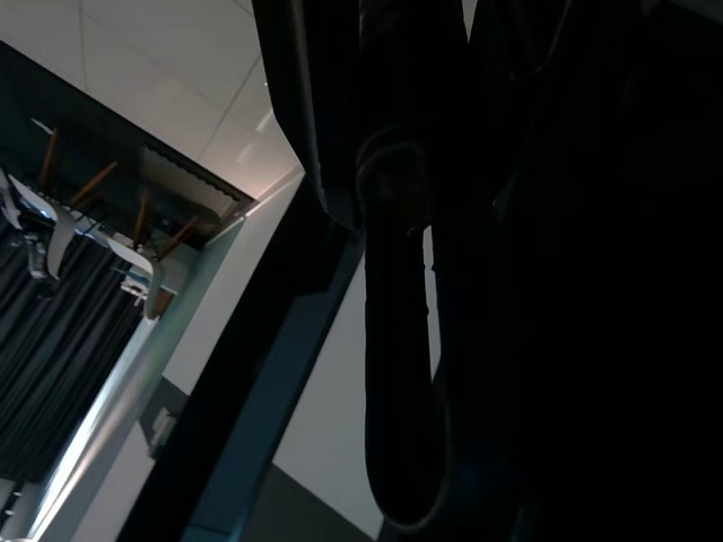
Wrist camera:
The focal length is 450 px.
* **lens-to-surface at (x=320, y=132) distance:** 7 centimeters.
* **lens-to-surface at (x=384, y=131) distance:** 7 centimeters.
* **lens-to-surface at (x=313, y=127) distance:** 7 centimeters.
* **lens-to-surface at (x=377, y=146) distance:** 7 centimeters.
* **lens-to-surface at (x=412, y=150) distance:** 6 centimeters.
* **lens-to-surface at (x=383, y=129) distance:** 7 centimeters.
